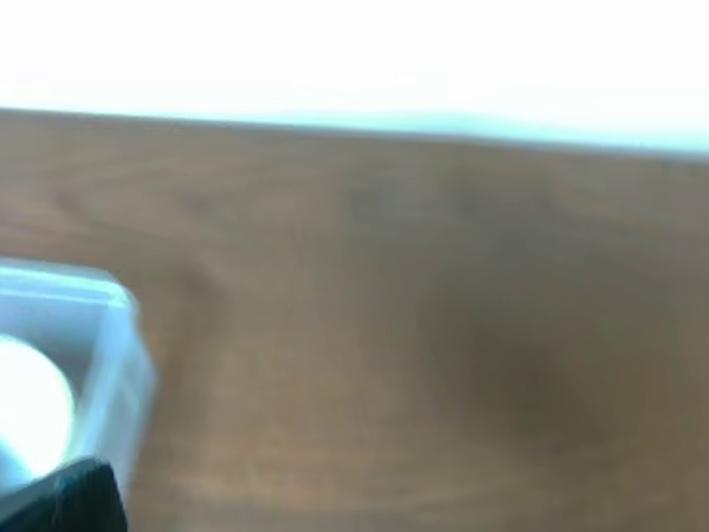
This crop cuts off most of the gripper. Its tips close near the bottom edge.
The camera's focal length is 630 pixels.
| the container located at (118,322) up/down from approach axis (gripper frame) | 99 mm down |
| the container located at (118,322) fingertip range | 323 mm |
